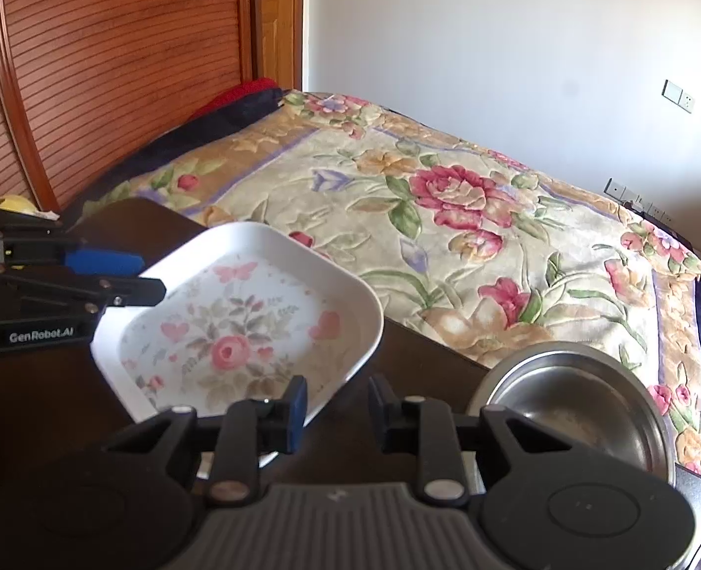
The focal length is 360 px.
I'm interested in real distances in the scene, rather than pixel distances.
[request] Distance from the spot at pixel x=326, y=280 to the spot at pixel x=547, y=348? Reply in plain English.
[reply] From the spot at pixel x=547, y=348 to the spot at pixel x=326, y=280 it is 0.14 meters.
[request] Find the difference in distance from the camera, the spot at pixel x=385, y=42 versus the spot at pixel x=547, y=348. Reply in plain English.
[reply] Seen from the camera, the spot at pixel x=385, y=42 lies further off than the spot at pixel x=547, y=348 by about 1.43 meters.
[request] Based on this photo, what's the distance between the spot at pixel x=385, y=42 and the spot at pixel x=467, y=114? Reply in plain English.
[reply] Straight-line distance, the spot at pixel x=385, y=42 to the spot at pixel x=467, y=114: 0.57 meters.
